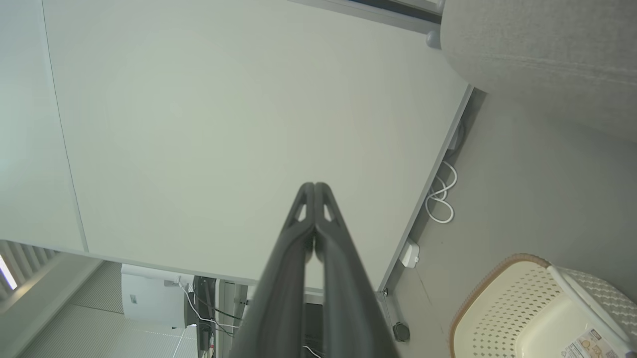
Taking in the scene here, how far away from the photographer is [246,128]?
2.339 feet

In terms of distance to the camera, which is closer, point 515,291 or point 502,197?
point 515,291

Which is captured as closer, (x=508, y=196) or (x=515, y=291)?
(x=515, y=291)

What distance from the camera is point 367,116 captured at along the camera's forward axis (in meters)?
0.707

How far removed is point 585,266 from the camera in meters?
0.394

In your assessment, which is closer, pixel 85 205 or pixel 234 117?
pixel 234 117

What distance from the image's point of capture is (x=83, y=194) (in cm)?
78.9

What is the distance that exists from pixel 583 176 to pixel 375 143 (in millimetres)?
459

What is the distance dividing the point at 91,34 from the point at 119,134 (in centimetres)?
26.5

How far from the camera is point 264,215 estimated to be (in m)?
0.844

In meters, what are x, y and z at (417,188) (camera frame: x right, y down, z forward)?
(0.339, 0.037, 0.815)

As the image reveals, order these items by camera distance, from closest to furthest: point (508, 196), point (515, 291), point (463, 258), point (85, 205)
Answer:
point (515, 291) < point (508, 196) < point (463, 258) < point (85, 205)

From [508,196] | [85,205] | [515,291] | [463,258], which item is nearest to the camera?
[515,291]

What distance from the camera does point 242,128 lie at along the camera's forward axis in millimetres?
713

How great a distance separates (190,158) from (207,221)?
0.771ft

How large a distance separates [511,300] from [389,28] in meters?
0.663

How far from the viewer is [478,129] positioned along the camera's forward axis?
0.704 m

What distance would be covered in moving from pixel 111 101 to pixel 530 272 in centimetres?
104.5

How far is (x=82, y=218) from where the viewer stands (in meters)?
0.829

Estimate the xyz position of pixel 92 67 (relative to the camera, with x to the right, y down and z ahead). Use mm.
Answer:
(-603, -296, 626)

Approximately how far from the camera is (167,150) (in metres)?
0.735

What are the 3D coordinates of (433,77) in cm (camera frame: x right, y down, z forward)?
(32.6, -27.8, 66.8)

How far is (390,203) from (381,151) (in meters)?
0.196
